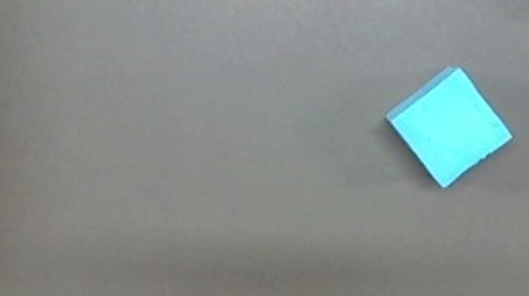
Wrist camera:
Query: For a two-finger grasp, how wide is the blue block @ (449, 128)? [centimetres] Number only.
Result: 6.0
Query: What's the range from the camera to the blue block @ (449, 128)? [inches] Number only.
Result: 21.5
